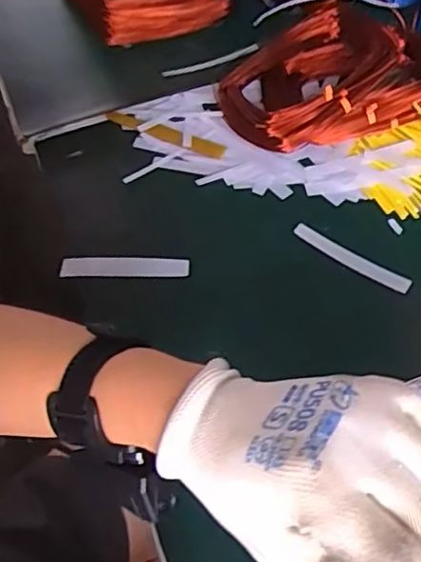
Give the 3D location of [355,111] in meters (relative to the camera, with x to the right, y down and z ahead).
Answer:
(0.139, -0.163, 0.571)

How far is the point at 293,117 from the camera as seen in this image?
56.3cm

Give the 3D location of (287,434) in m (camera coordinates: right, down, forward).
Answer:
(0.031, 0.060, 0.235)

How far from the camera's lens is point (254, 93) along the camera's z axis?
0.63 meters

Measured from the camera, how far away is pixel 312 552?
0.777ft

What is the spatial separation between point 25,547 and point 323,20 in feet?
1.94

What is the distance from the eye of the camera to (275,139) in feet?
1.85

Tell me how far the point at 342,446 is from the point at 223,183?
0.37 metres

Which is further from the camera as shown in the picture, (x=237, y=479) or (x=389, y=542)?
(x=237, y=479)

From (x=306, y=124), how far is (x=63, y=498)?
436 mm

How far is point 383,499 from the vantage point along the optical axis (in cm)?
22.1

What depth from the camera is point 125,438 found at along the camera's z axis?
0.31m

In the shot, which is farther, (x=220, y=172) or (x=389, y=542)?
(x=220, y=172)

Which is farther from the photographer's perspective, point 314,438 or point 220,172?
point 220,172

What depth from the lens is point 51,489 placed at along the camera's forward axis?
0.61 meters

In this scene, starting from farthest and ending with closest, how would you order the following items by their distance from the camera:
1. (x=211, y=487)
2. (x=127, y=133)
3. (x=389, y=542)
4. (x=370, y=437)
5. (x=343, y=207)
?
(x=127, y=133) > (x=343, y=207) > (x=211, y=487) > (x=370, y=437) > (x=389, y=542)

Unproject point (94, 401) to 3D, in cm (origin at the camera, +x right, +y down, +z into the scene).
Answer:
(-5.9, 6.1, 31.0)

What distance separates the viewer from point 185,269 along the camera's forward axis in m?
0.52

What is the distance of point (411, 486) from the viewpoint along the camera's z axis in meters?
0.23

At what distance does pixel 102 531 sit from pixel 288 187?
0.38 m

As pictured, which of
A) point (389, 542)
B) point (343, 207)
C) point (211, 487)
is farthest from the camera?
point (343, 207)

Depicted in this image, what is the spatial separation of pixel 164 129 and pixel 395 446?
44.3 cm

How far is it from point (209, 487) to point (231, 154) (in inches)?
15.10
